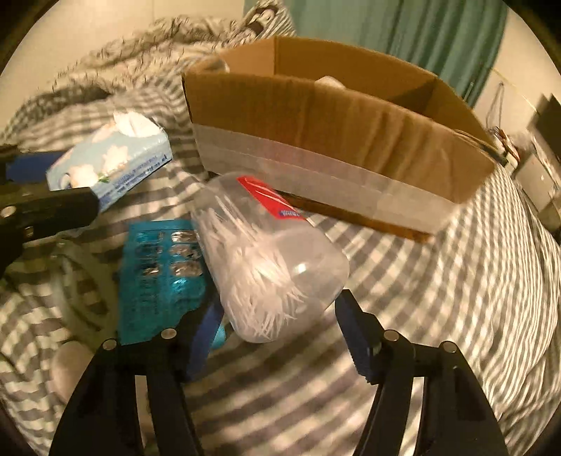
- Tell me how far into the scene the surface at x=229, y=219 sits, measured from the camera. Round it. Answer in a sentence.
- Along the camera's viewing axis, the surface at x=229, y=219 is 4 inches out.
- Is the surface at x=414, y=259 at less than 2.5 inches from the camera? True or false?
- false
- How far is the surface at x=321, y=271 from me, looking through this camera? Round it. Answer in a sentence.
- Seen from the camera, the surface at x=321, y=271 lies at a depth of 4 inches.
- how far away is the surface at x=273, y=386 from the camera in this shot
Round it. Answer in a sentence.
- The camera is separated from the surface at x=273, y=386 by 4 inches.
